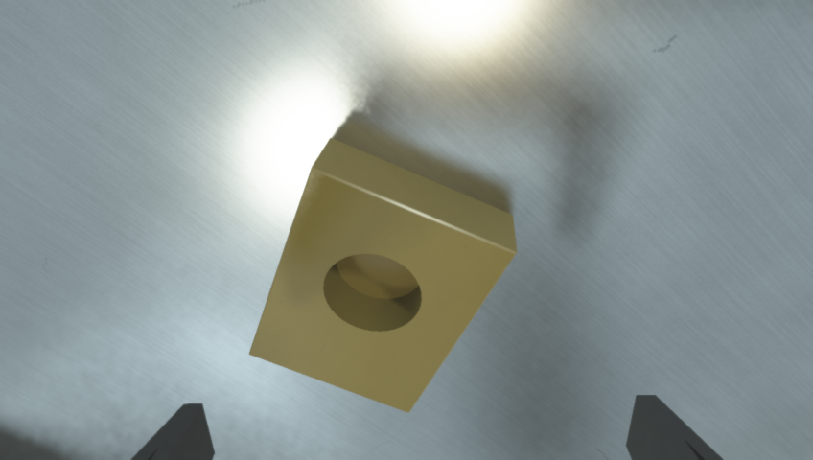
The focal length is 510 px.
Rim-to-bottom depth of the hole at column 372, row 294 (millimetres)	15
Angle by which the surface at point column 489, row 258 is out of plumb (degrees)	90
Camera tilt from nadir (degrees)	33
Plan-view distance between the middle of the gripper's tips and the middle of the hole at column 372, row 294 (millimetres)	20
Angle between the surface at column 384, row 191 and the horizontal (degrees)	90
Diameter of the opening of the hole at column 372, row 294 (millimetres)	27
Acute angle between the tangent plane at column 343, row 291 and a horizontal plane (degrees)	90
